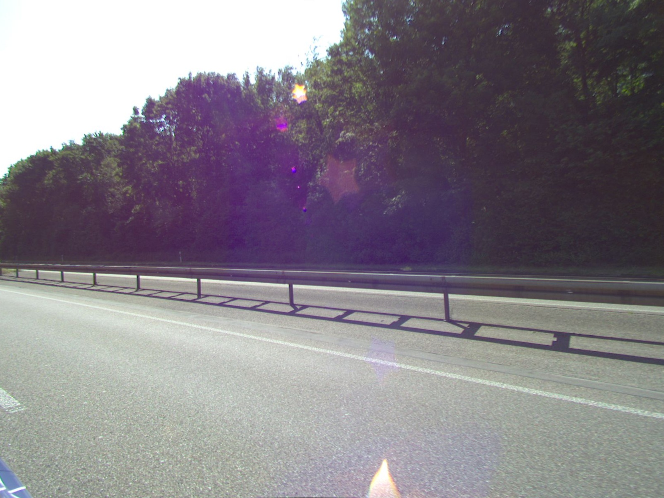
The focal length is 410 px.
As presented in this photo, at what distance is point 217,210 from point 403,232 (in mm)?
20699

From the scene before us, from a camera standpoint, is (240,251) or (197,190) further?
(197,190)

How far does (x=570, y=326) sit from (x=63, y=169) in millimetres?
71481

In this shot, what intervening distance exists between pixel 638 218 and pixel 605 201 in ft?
4.66

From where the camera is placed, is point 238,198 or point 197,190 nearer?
point 238,198

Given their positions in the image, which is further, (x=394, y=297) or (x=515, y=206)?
(x=515, y=206)

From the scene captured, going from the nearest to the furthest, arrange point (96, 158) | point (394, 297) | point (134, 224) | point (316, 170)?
point (394, 297) → point (316, 170) → point (134, 224) → point (96, 158)

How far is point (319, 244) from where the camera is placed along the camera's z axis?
2971 cm

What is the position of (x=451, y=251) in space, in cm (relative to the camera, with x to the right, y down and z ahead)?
(675, 13, 2377)

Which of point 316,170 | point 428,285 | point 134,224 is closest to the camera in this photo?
point 428,285

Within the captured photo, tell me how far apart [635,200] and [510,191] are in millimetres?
5266

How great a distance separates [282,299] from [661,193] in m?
18.0

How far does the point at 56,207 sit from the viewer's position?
208 ft

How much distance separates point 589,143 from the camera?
19863mm

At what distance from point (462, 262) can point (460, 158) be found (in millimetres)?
5958

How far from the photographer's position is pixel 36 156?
66.5 meters

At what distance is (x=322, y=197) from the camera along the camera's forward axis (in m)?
28.6

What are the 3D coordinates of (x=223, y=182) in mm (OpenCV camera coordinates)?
(-11243, -6689, 42174)

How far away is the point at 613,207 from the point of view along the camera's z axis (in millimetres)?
19417

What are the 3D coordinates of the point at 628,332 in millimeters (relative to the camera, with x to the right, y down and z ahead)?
(4403, 1205, 6400)

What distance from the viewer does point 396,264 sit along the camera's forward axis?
25238mm

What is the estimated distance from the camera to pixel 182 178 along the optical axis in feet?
139

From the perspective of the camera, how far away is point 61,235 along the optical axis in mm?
61897
